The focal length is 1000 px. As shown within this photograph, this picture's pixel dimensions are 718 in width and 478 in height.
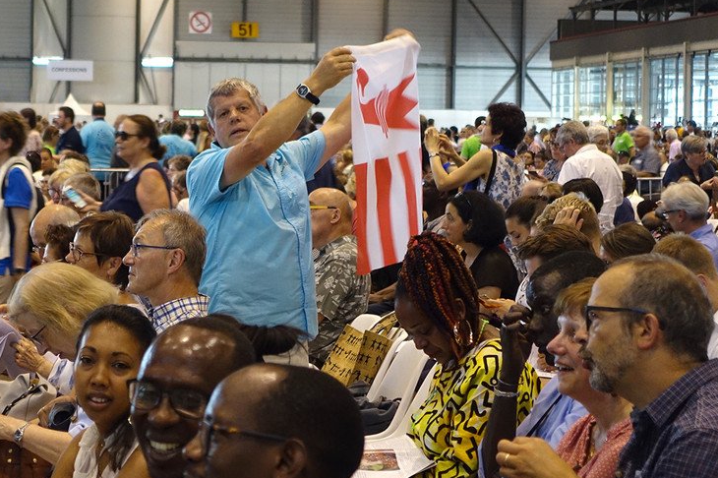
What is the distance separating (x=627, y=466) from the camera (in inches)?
83.4

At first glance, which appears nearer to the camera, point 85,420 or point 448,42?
point 85,420

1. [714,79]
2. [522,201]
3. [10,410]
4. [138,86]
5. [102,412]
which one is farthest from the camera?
[138,86]

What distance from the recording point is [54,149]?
12140 mm

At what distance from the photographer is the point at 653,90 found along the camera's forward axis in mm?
22262

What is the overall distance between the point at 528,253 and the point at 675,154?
1270 cm

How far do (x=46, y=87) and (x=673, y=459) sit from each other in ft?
80.1

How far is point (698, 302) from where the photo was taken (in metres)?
2.07

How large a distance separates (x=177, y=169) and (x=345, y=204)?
150 inches

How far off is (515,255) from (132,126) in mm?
2291

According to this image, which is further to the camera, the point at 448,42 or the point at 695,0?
the point at 448,42

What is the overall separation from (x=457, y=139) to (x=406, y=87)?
16.5m

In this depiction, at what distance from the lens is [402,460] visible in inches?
118

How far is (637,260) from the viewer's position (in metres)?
2.16

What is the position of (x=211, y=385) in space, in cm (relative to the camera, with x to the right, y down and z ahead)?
(-28, 28, 193)

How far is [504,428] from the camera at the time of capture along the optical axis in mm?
2670

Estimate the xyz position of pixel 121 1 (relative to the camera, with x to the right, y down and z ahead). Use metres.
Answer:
(-5.76, -5.76, 24.39)

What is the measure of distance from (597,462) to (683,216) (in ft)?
11.7

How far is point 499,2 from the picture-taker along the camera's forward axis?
26.5m

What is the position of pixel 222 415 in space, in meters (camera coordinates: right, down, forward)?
(-0.21, 0.27, 1.54)

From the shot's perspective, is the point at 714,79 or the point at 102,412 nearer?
the point at 102,412

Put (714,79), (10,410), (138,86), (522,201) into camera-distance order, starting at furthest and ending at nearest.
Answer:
(138,86), (714,79), (522,201), (10,410)

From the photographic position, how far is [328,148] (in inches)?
153
